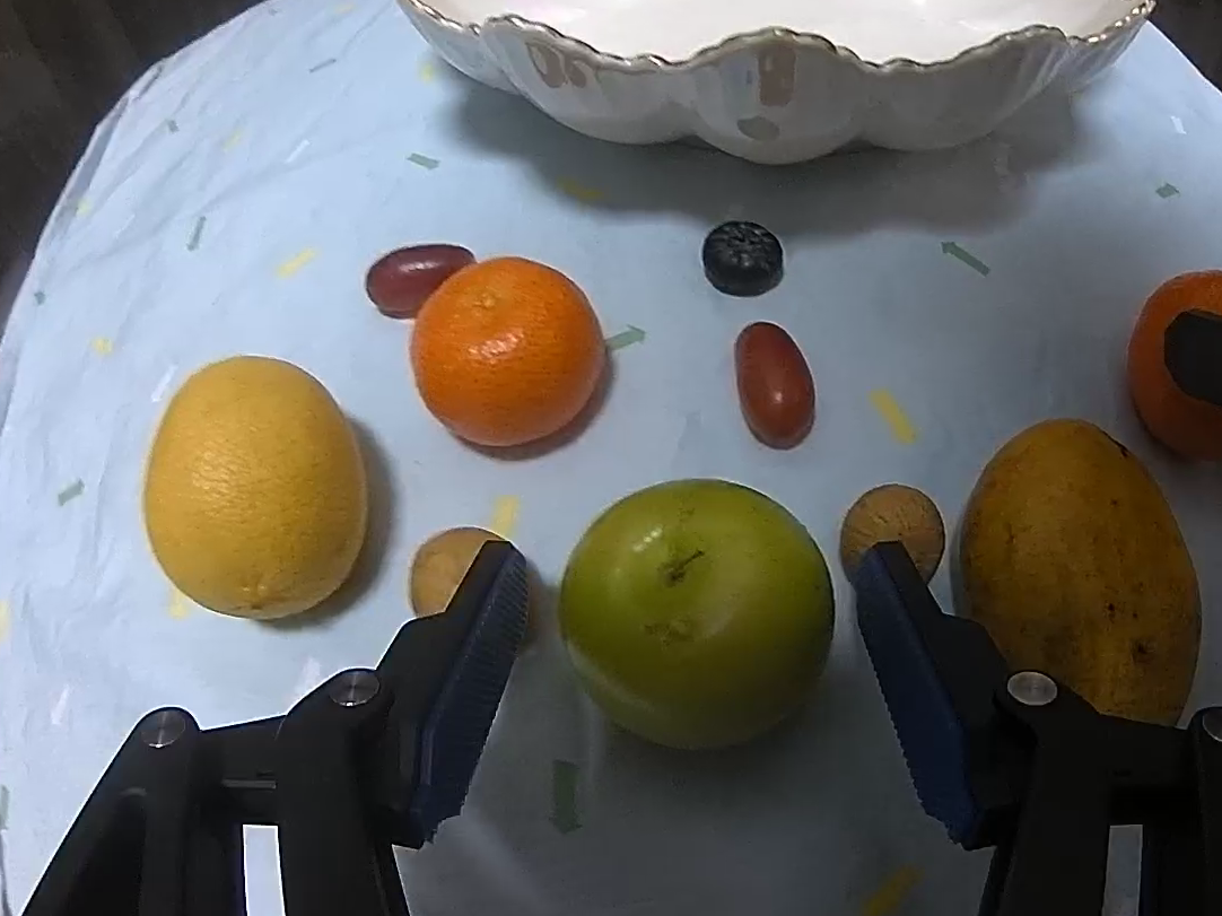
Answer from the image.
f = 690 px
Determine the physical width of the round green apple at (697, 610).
4.5 cm.
